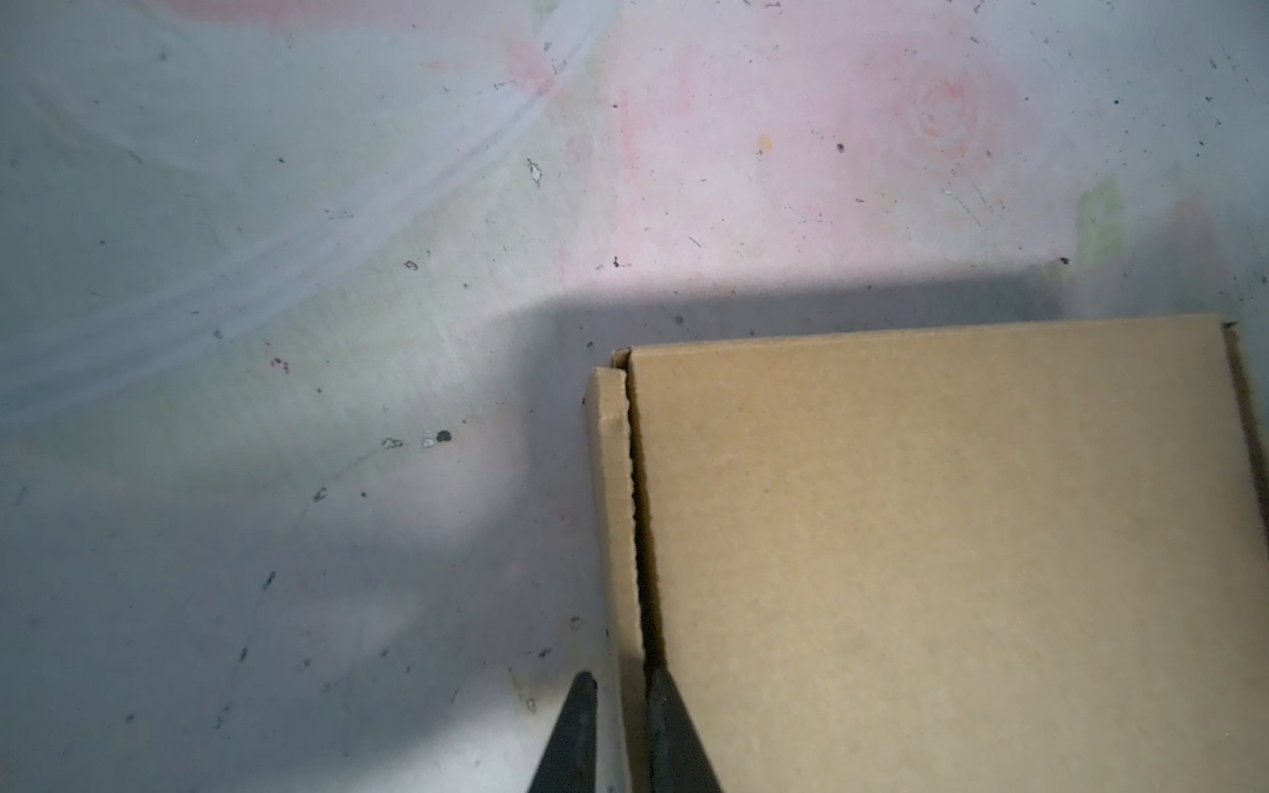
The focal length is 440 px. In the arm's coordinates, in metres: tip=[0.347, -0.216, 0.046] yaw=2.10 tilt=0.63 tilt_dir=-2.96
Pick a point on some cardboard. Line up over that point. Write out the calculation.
Cardboard: at (940, 560)
Spot straight below the gripper: (613, 691)
Error right in the image ≈ 0.088 m
Error up in the image ≈ 0.022 m
Image right, in the arm's axes = (cos(yaw), sin(yaw)) = (cos(2.10), sin(2.10)) = (-0.505, 0.863)
Image up, in the arm's axes = (-sin(yaw), cos(yaw)) = (-0.863, -0.505)
Move = error right × image right + error up × image up = 0.088 × (-0.505, 0.863) + 0.022 × (-0.863, -0.505) = (-0.063, 0.065) m
New position = tip + move = (0.347, -0.216) + (-0.063, 0.065) = (0.284, -0.151) m
Length of the move = √((-0.063)² + 0.065²) = 0.091 m
Lined up before the move (within 0.02 m)? 0.091 ≥ 0.02, so no
